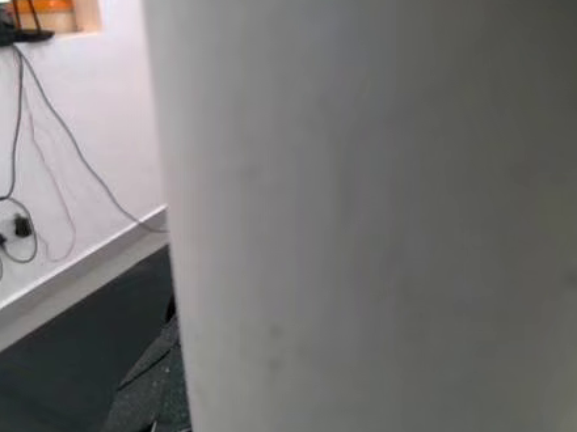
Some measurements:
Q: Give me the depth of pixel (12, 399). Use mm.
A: 387 millimeters, roughly.
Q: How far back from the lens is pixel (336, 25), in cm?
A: I'd estimate 4.2 centimeters.
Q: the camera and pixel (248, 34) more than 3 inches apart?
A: No.
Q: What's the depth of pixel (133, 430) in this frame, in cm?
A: Pixel (133, 430) sits about 6.7 centimeters away.
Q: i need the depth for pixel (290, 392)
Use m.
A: 0.056 meters.
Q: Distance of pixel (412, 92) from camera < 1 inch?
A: No.
